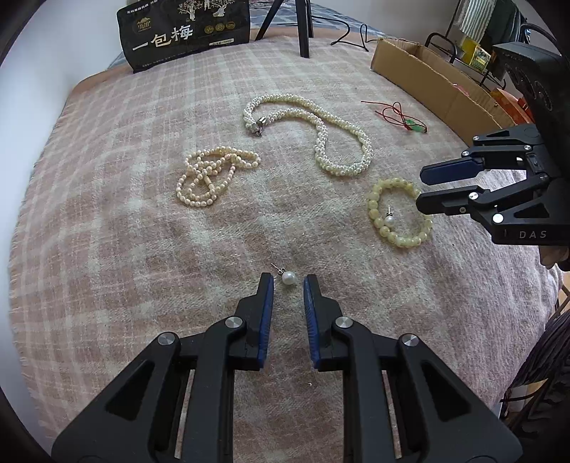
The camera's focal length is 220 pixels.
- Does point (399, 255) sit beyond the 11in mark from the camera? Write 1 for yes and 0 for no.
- 0
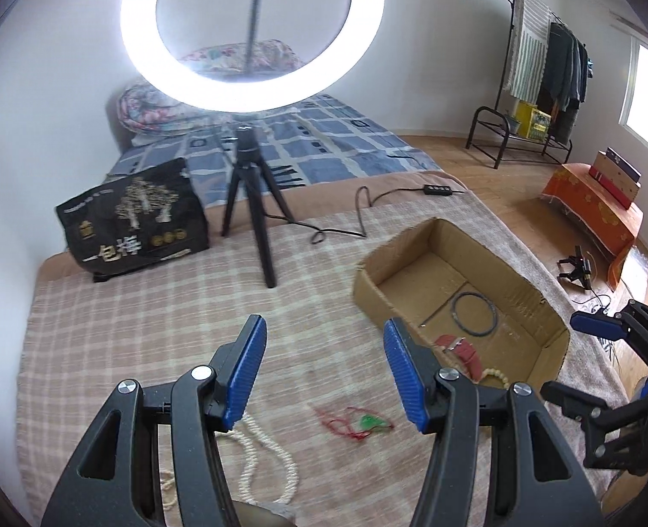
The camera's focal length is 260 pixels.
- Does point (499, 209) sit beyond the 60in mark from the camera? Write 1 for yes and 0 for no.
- 0
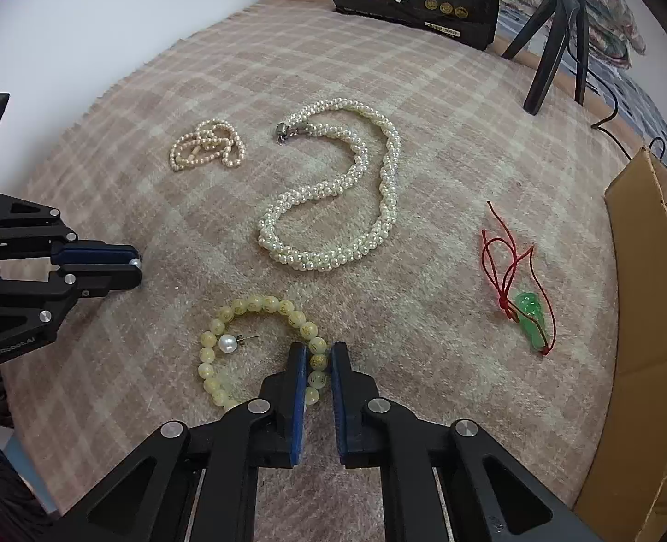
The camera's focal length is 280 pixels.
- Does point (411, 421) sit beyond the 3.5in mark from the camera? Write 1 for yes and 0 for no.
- 0
